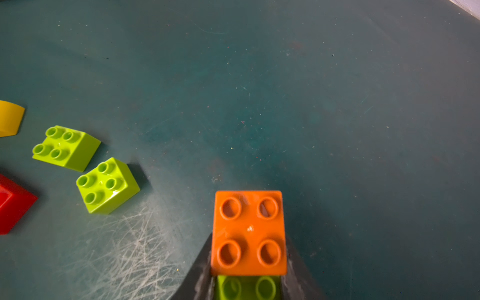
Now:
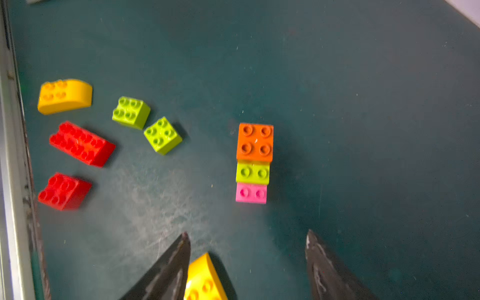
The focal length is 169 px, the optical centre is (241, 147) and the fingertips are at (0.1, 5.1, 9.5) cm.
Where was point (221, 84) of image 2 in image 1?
[203, 109]
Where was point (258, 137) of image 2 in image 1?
[254, 221]
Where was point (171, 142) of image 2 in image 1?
[116, 197]
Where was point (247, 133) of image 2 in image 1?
[230, 216]
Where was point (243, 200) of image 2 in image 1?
out of view
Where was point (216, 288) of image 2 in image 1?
out of view
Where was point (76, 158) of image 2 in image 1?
out of view
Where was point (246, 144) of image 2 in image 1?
[229, 244]
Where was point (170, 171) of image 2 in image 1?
[113, 242]
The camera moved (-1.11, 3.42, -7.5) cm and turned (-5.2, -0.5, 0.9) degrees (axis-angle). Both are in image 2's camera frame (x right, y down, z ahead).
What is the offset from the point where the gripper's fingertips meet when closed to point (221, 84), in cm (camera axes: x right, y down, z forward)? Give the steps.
In image 1: (203, 109)
Lens distortion: small
Without the rotation = (203, 109) rotated by (5.2, 0.5, -0.9) degrees = (203, 93)
Disparity in x = 203 - 221 = -18 px
Pixels from centre = 203 - 241 = -38 px
Depth = (focal length · move right - pixels from centre · move ahead) / disparity = (169 · (-1.11) - (-38) · (-7.5)) / (-18) = (-187.59 - 285) / (-18) = -472.59 / (-18) = 26.3 cm
Right of the camera ≈ -3.2 cm
Down from the camera ≈ -9.2 cm
Offset = (right, down, depth) - fingertips = (-3.2, -9.2, 26.3) - (0.1, 5.1, 9.5) = (-3.3, -14.3, 16.8) cm
Between the fingers? no
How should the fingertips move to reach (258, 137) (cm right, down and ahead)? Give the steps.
In image 1: (254, 221)
Lens distortion: small
Without the rotation = (254, 221) rotated by (5.2, 0.5, -0.9) degrees = (256, 203)
Disparity in y = 203 - 137 = 66 px
Pixels from centre = 203 - 147 = 56 px
Depth = (focal length · move down - pixels from centre · move ahead) / disparity = (169 · 3.42 - 56 · (-7.5)) / 66 = (577.98 - (-420)) / 66 = 997.98 / 66 = 15.1 cm
Right of the camera = (x - centre x) · depth / focal length = (258 - 241) · 15.1 / 169 = 1.5 cm
Down from the camera = (y - centre y) · depth / focal length = (137 - 147) · 15.1 / 169 = -0.9 cm
Offset = (right, down, depth) - fingertips = (1.5, -0.9, 15.1) - (0.1, 5.1, 9.5) = (1.4, -6.0, 5.6) cm
Between the fingers? no
